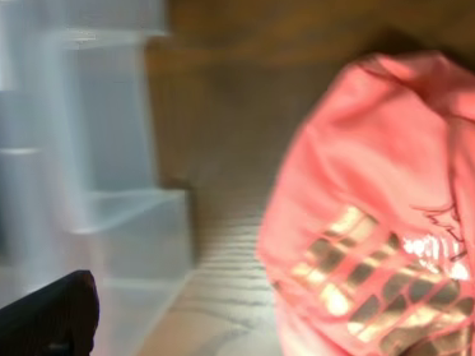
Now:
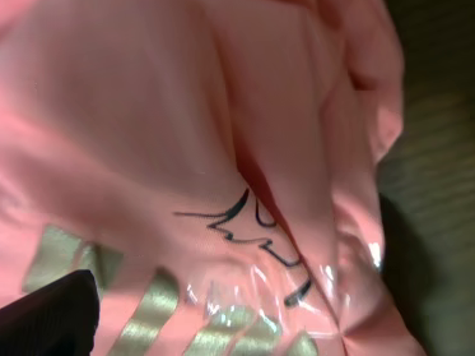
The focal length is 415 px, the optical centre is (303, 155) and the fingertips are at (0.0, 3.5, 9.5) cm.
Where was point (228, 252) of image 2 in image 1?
[429, 230]
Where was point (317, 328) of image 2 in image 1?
[462, 276]
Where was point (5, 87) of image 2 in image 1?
[359, 144]
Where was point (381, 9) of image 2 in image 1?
out of view
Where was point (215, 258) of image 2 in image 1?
[422, 232]
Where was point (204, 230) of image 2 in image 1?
[423, 217]
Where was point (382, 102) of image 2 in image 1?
out of view
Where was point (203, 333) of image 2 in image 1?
[404, 268]
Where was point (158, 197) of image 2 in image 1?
[405, 198]
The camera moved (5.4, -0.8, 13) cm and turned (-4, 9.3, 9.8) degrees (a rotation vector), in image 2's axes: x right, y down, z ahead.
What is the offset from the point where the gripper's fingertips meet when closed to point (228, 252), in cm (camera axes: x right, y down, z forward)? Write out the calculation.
In image 1: (429, 230)
Lens distortion: small
With the camera's turn undone = (429, 230) rotated by (4, -9.3, -9.8) degrees = (366, 182)
Shift in x = 366 - 228 = 138 px
Pixels from centre = 366 - 303 = 63 px
Depth = (focal length * move right - pixels from centre * move ahead) / shift = (415 * 5.4 - 63 * 13) / 138 = (2241 - 819) / 138 = 1422 / 138 = 10.3 cm
Right of the camera = (x - centre x) * depth / focal length = (228 - 303) * 10.3 / 415 = -1.9 cm
Down from the camera = (y - centre y) * depth / focal length = (252 - 155) * 10.3 / 415 = 2.4 cm
From the fingertips = (right, down, depth) - fingertips = (-1.9, 2.4, 10.3) - (0.0, 3.5, 9.5) = (-1.9, -1.1, 0.8) cm
Between the fingers? maybe
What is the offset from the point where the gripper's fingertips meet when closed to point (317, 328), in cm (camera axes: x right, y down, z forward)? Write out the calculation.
In image 1: (462, 276)
Lens distortion: small
With the camera's turn undone = (462, 276) rotated by (4, -9.3, -9.8) degrees = (402, 219)
Shift in y = 219 - 328 = -109 px
Pixels from centre = 219 - 155 = 64 px
Depth = (focal length * move down - pixels from centre * move ahead) / shift = (415 * (-0.8) - 64 * 13) / (-109) = (-332 - 832) / (-109) = -1164 / (-109) = 10.7 cm
Right of the camera = (x - centre x) * depth / focal length = (317 - 303) * 10.7 / 415 = 0.4 cm
Down from the camera = (y - centre y) * depth / focal length = (328 - 155) * 10.7 / 415 = 4.5 cm
From the fingertips = (right, down, depth) - fingertips = (0.4, 4.5, 10.7) - (0.0, 3.5, 9.5) = (0.4, 1.0, 1.2) cm
Between the fingers? maybe
